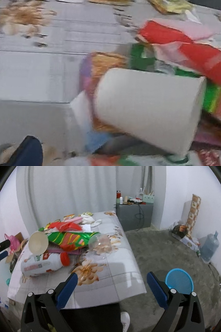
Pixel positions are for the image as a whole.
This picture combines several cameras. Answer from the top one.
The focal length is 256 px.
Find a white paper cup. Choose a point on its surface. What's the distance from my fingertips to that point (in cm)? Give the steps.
Where the fingertips would meet: at (142, 137), depth ≈ 13.1 cm
White paper cup: at (149, 113), depth ≈ 19.9 cm
Ahead = object depth - fingertip depth = 19.9 - 13.1 = 6.8 cm
Right of the fingertips ≈ 0.6 cm
Down from the fingertips ≈ -0.1 cm
Distance = √(ahead² + right² + down²) = √(6.8² + 0.6² + (-0.1)²) = 6.8 cm
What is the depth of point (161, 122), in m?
0.195
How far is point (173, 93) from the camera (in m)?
0.196
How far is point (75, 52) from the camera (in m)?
0.381
